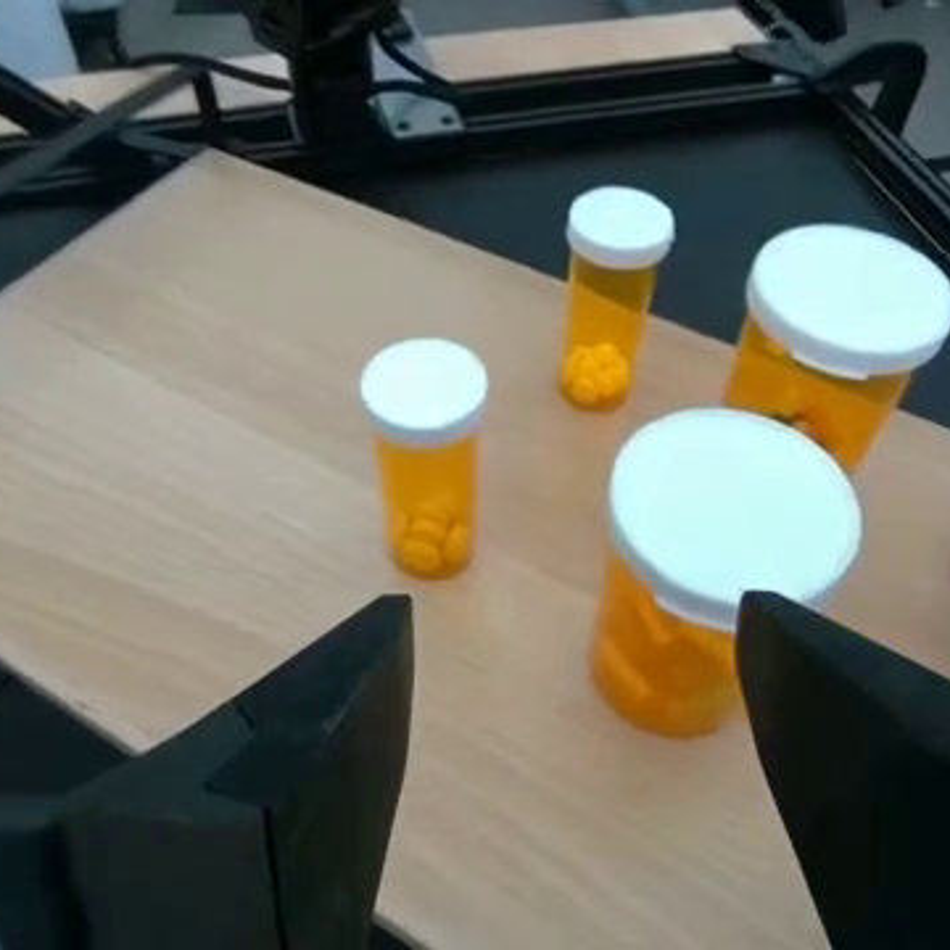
**Question:** Of the small orange bottle @ (426, 378) and the white cap @ (737, 518), how many sit further right in the photo than the white cap @ (737, 518): one or none?
a: none b: one
**Answer:** a: none

**Question:** Spin the picture a full turn in its own plane. Which side of the white cap @ (737, 518) is the small orange bottle @ (426, 378) on then, right or left?
a: left b: right
**Answer:** a: left

